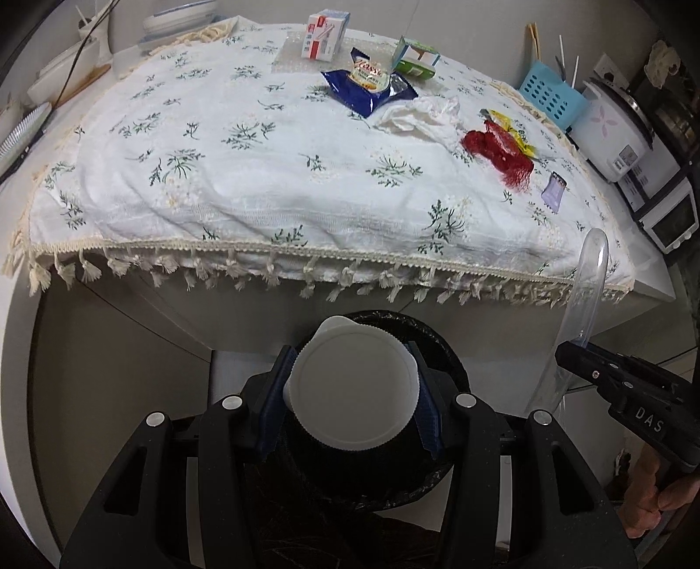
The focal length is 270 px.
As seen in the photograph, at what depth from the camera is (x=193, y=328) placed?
0.545 meters

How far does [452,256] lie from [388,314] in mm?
188

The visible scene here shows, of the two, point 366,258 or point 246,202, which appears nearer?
point 246,202

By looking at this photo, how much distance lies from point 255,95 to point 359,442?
0.925 ft

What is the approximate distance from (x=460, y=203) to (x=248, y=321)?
40.8 centimetres

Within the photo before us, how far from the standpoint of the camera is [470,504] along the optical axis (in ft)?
0.128

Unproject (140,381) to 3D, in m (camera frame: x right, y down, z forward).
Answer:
(-0.364, 0.163, 0.349)

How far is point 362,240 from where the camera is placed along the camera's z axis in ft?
0.605

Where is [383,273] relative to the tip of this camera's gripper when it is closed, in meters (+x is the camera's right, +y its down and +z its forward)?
(0.029, -0.047, 0.087)

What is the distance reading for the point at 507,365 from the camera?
3.570 feet

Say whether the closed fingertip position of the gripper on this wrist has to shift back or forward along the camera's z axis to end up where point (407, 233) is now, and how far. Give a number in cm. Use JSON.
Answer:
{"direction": "forward", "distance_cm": 4.8}

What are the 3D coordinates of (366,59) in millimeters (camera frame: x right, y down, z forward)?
(20, -232, 200)

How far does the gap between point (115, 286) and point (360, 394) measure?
399 millimetres

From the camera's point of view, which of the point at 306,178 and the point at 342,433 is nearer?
the point at 342,433

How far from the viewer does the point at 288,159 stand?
6.65 inches

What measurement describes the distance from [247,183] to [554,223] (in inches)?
11.08

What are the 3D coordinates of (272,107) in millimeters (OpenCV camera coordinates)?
(-67, -162, 196)

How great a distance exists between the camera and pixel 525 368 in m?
1.103

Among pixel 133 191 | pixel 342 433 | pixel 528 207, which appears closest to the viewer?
pixel 342 433

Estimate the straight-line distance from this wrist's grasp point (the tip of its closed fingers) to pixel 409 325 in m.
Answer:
0.267

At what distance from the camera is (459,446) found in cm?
6.1

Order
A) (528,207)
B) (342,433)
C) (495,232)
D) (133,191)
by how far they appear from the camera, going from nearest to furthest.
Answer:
1. (342,433)
2. (133,191)
3. (495,232)
4. (528,207)

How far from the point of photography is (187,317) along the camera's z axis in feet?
1.491

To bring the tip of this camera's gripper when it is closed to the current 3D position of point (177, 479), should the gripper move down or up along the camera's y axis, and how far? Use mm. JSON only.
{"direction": "down", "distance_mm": 21}

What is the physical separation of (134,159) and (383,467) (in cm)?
51.5

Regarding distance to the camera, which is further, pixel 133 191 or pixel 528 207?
pixel 528 207

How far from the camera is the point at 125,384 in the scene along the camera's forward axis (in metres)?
0.300
